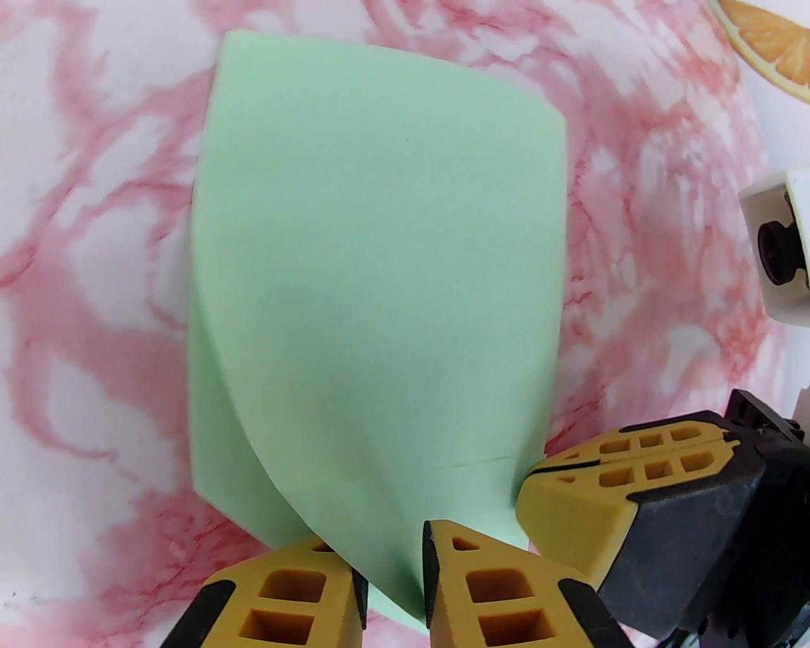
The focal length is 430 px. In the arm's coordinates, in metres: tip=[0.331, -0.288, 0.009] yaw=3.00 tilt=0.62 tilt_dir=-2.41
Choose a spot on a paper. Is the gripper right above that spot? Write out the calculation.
Paper: at (379, 252)
Where the gripper would land: (370, 523)
Gap right in the picture ≈ 0.003 m
Gap up in the picture ≈ 0.062 m
Picture right, in the arm's axes = (cos(yaw), sin(yaw)) = (cos(3.00), sin(3.00)) = (-0.990, 0.141)
Picture up, in the arm's axes = (-sin(yaw), cos(yaw)) = (-0.141, -0.990)
Move = gap right × picture right + gap up × picture up = 0.003 × (-0.990, 0.141) + 0.062 × (-0.141, -0.990) = (-0.012, -0.061) m
Goal = tip + move = (0.331, -0.288) + (-0.012, -0.061) = (0.319, -0.349) m
Distance to move = √((-0.012)² + (-0.061)²) = 0.062 m
Lined up (within 0.02 m)? 0.062 ≥ 0.02, so no
